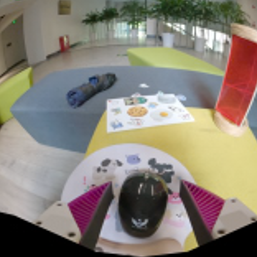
The black mouse near (142, 198) is how far from the camera?
[1] 14 cm
[2] 28 cm
[3] 57 cm
1
Is the yellow table near (229, 148) in front of the spot at (124, 244), as seen from the camera?
[1] No
[2] Yes
1
The yellow table near (229, 148) to the spot at (111, 58), how far?
[1] 41 cm
[2] 293 cm
[3] 153 cm
[4] 80 cm
2
